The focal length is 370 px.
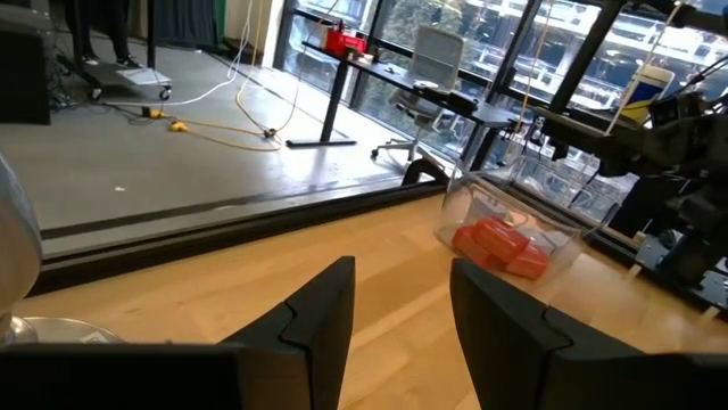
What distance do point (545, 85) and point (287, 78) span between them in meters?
3.027

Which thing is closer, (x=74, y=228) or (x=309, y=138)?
(x=74, y=228)

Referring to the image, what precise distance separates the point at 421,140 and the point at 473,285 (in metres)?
3.653

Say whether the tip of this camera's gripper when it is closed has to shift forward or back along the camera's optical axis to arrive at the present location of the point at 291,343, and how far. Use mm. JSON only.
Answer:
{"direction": "back", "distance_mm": 51}

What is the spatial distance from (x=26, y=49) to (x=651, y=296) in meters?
2.743

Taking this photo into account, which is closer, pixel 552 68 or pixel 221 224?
pixel 221 224

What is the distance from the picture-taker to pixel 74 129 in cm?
211.7

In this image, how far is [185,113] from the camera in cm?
280.6

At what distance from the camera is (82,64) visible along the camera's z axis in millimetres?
2631

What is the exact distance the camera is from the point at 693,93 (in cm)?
50.1

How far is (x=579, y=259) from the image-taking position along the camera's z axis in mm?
589

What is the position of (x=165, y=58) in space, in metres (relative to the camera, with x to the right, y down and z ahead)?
(-2.145, -1.596, 3.881)

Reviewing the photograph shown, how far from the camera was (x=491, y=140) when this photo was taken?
2190 millimetres

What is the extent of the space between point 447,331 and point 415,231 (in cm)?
17.9

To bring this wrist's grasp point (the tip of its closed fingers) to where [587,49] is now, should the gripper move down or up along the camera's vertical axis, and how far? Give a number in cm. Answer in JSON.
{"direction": "up", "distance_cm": 46.7}

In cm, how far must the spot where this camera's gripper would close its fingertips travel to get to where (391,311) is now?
25.2

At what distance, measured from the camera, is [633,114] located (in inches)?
47.80

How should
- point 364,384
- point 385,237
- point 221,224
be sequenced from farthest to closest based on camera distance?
point 385,237, point 221,224, point 364,384

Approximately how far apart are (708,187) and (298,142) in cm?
267.7

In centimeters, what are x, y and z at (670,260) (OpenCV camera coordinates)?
(48.9, 8.3, 58.7)

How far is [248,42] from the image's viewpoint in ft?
15.686

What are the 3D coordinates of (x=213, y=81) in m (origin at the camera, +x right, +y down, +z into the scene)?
(-1.556, -1.287, 3.700)

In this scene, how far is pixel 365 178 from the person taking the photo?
2819 mm

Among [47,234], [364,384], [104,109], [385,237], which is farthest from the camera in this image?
[104,109]

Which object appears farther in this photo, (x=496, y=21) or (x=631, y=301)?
(x=496, y=21)

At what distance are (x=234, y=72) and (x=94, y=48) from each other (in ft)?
4.787

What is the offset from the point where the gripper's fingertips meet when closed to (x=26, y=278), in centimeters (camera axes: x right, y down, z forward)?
(-13.6, 0.7, 2.6)
